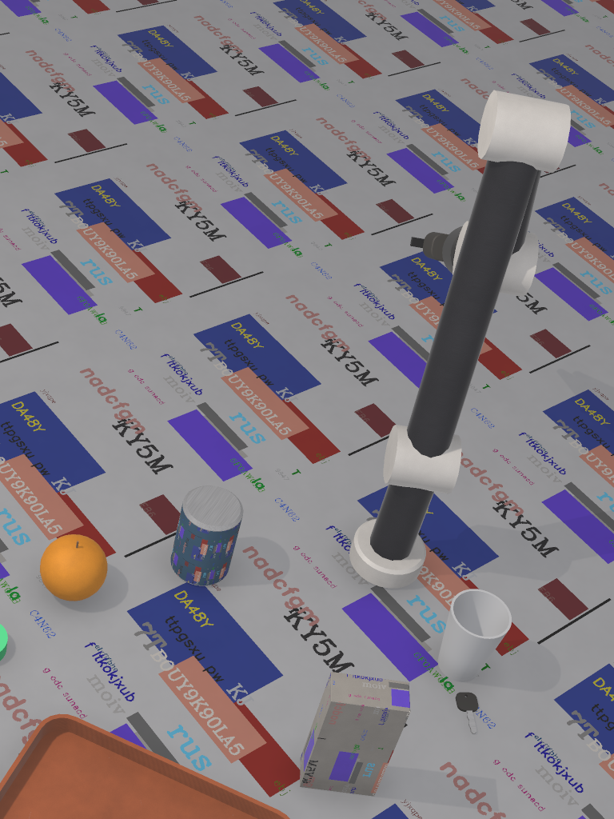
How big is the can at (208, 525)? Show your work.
Physical size ≈ 12.4 cm
Endpoints: (194, 583), (218, 487)
Size in pixels = √((218 − 194)² + (583 − 487)²) = 99 px
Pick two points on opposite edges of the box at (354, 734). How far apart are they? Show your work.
Physical size ≈ 9.2 cm
Endpoints: (313, 720), (394, 748)
Size in pixels = √((394 − 313)² + (748 − 720)²) = 86 px
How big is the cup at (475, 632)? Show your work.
Physical size ≈ 11.3 cm
Endpoints: (464, 681), (486, 592)
Size in pixels = √((486 − 464)² + (681 − 592)²) = 92 px
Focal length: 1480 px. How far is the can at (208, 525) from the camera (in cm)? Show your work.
Depth = focal length × physical size / size in pixels = 1480 × 12.4 / 99 = 185.4 cm
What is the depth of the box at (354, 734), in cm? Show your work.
Depth = focal length × physical size / size in pixels = 1480 × 9.2 / 86 = 158.3 cm
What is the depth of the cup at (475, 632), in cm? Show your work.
Depth = focal length × physical size / size in pixels = 1480 × 11.3 / 92 = 181.8 cm
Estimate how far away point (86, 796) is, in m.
1.578
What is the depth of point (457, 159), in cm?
267.4
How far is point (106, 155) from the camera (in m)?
2.455
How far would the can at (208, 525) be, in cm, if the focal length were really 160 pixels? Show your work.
Depth = focal length × physical size / size in pixels = 160 × 12.4 / 99 = 20.0 cm
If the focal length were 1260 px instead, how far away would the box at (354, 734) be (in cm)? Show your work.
Depth = focal length × physical size / size in pixels = 1260 × 9.2 / 86 = 134.8 cm
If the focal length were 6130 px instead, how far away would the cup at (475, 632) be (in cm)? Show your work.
Depth = focal length × physical size / size in pixels = 6130 × 11.3 / 92 = 752.9 cm
